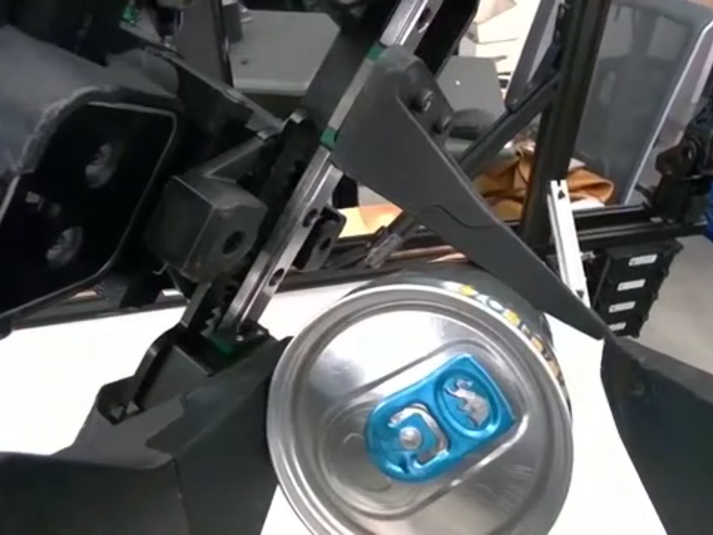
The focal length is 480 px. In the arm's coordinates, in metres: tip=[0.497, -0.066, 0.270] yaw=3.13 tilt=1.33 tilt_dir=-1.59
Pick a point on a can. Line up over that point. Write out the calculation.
Can: at (421, 443)
Spot straight below the gripper: (451, 356)
Offset right in the picture ≈ -0.008 m
Offset up in the picture ≈ -0.027 m
Picture right, in the arm's axes = (cos(yaw), sin(yaw)) = (cos(3.13), sin(3.13)) = (-1.000, 0.012)
Picture up, in the arm's axes = (-sin(yaw), cos(yaw)) = (-0.012, -1.000)
Move = offset right × picture right + offset up × picture up = -0.008 × (-1.000, 0.012) + (-0.027) × (-0.012, -1.000) = (0.008, 0.027) m
Target = tip + move = (0.497, -0.066) + (0.008, 0.027) = (0.505, -0.039) m
Length of the move = √(0.008² + 0.027²) = 0.028 m
Lined up before the move (within 0.02 m)? 0.028 ≥ 0.02, so no
